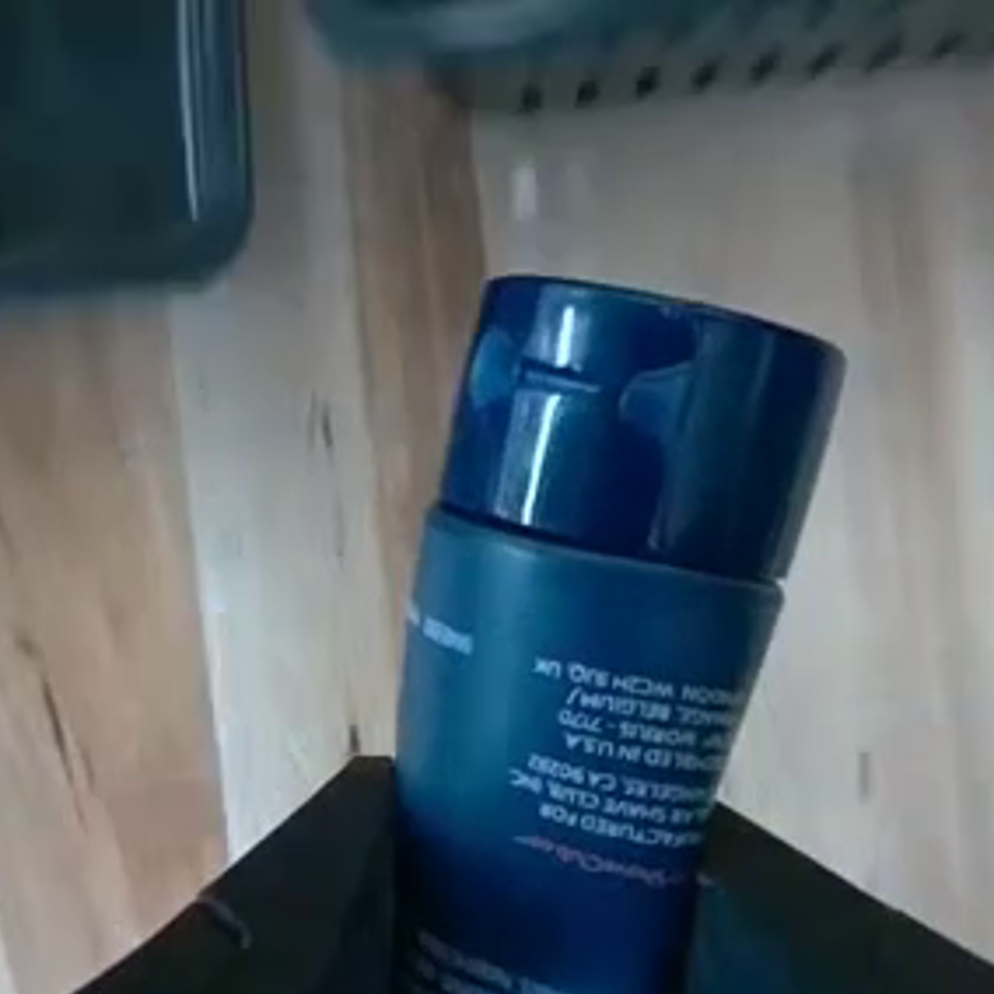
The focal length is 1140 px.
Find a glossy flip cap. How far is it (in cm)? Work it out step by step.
Location: (649, 400)
Opposite edges: (464, 382), (818, 470)
Apparent span = √((818 − 464)² + (470 − 382)²) = 365 px
True span ≈ 2.5 cm
Depth = focal length × true span ÷ apparent span = 1140 × 2.5 ÷ 365 = 7.8 cm
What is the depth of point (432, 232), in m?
0.15
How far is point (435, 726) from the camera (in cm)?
8.5
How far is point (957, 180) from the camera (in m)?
0.15
